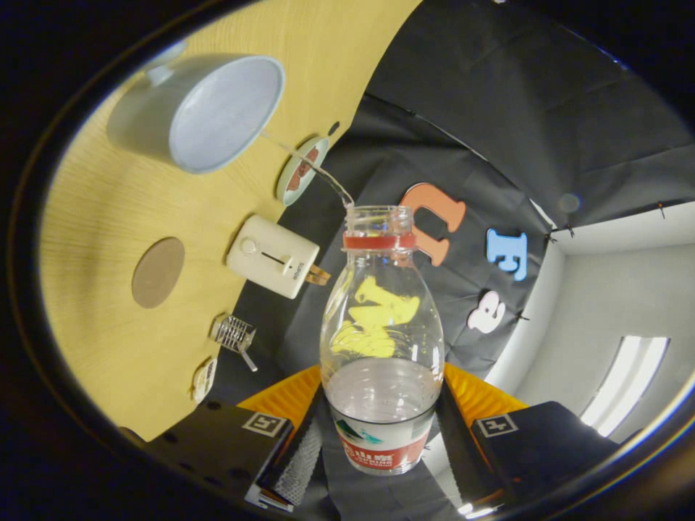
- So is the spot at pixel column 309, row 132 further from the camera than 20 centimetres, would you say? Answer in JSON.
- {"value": true}
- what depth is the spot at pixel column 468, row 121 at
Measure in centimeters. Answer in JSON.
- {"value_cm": 76.0}
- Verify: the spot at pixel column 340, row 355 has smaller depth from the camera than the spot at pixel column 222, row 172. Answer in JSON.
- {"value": true}
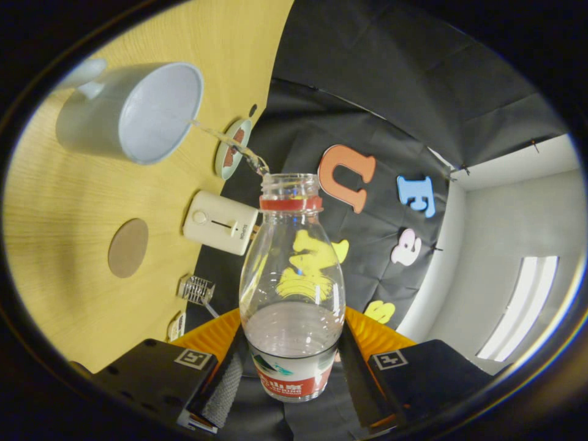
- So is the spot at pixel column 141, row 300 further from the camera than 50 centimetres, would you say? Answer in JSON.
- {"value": false}
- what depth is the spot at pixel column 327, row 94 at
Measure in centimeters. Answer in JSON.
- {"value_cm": 86.3}
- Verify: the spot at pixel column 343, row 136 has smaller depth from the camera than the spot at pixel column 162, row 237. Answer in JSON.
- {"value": false}
